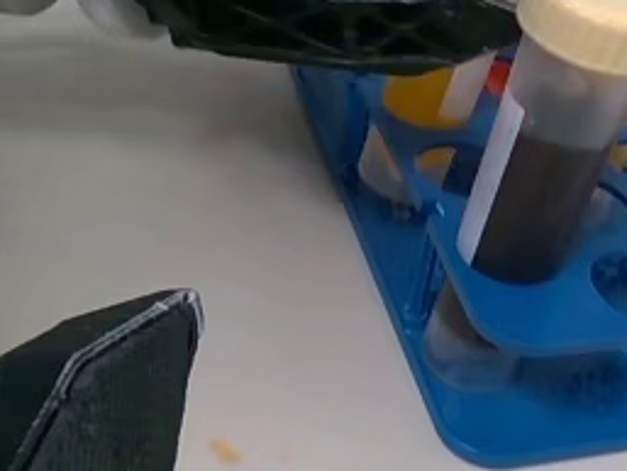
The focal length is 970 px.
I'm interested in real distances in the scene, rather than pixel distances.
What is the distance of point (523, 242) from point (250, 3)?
90 millimetres

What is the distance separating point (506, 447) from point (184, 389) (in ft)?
0.510

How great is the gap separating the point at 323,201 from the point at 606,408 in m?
0.115

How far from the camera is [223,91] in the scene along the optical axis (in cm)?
36.1

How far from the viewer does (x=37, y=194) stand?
302 millimetres

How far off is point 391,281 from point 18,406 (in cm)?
21.4

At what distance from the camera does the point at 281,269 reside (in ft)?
0.949

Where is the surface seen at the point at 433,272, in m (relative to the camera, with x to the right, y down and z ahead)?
(0.033, 0.010, 0.261)

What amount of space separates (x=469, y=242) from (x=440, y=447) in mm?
54

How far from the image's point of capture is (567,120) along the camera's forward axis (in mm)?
201

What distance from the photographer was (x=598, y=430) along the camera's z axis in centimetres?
24.5

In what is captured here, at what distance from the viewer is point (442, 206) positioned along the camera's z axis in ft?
0.809

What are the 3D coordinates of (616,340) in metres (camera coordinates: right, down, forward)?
(0.071, 0.024, 0.218)

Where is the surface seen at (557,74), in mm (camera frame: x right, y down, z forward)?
(50, -33, 194)

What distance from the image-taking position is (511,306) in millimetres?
222

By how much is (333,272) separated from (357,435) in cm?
6.3

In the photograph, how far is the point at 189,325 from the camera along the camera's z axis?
0.329ft

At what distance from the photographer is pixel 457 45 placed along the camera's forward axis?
239 mm
